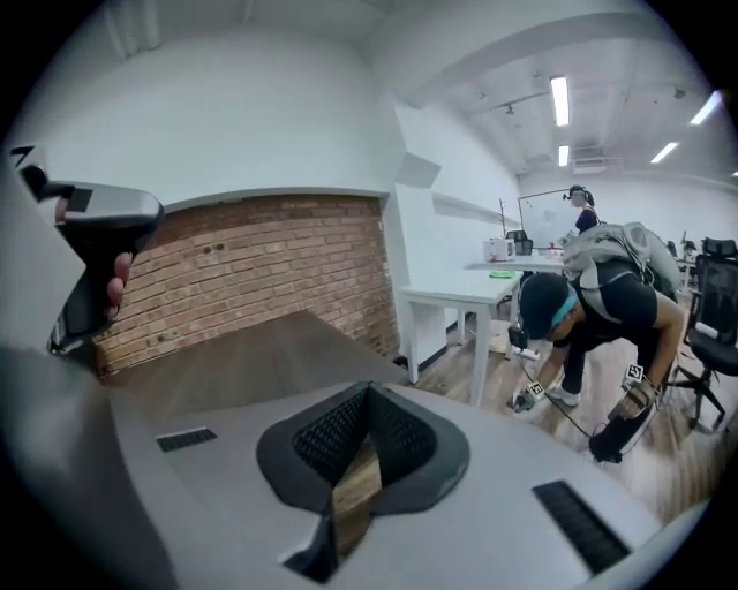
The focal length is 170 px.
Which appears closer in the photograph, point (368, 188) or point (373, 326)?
point (368, 188)

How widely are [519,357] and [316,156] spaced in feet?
6.68

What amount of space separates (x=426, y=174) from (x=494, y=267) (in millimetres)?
1247

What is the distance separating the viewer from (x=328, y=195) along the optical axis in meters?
0.97

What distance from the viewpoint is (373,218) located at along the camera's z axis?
46.04 inches

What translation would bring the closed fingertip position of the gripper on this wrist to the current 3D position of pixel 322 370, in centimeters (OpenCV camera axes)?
(-10.7, 12.1, 28.2)

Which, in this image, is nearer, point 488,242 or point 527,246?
point 488,242

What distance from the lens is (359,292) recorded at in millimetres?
1167

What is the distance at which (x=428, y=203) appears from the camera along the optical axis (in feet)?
3.97

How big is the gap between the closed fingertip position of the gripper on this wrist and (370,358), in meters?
0.32

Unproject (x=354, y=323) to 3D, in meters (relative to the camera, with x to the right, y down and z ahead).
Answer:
(-0.106, 0.176, 1.165)

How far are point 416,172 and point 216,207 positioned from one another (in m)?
1.21

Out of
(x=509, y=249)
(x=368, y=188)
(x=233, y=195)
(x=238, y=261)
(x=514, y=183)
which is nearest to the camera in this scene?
(x=233, y=195)

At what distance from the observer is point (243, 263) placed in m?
0.76

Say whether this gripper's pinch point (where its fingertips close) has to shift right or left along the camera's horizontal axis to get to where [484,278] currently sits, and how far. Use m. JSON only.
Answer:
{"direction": "right", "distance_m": 0.727}

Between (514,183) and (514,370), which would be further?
(514,183)

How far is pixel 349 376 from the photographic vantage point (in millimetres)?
357

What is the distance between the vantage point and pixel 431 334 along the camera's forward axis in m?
1.35

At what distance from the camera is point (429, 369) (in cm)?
134.5

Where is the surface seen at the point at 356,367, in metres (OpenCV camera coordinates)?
(-0.031, 0.161, 0.385)

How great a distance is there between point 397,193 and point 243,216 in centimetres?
91.4

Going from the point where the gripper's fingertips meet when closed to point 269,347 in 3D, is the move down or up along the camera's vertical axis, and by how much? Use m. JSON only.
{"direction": "down", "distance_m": 0.121}

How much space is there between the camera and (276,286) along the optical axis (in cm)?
86.2

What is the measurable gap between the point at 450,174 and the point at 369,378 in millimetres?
1992

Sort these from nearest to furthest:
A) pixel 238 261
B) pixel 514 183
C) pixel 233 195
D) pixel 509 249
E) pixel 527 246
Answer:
pixel 233 195, pixel 238 261, pixel 509 249, pixel 527 246, pixel 514 183

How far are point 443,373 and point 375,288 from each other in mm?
859

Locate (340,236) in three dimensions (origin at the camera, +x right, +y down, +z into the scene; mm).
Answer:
(-184, -378, 1048)
